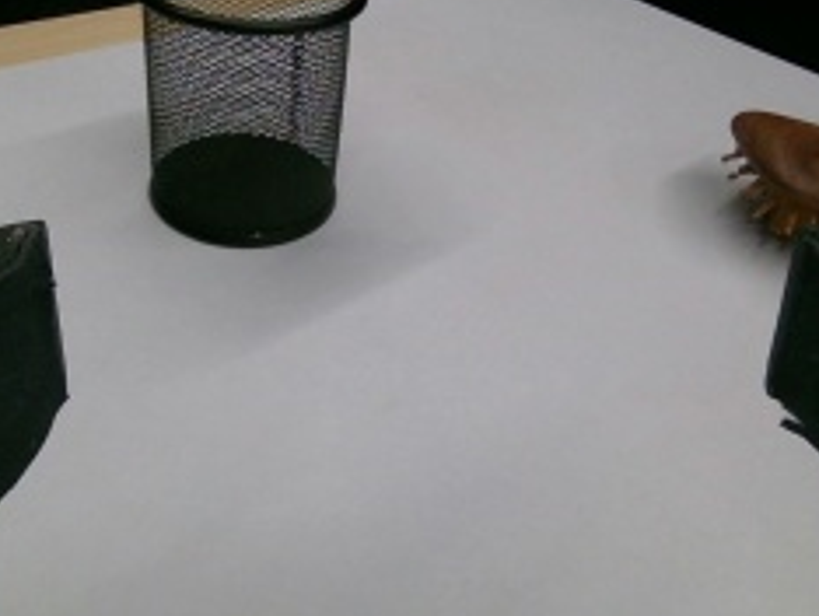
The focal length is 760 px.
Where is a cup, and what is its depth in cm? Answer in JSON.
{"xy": [225, 19], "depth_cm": 25.3}
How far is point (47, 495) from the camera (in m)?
0.218
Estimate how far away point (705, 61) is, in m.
0.544
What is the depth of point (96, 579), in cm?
20.0
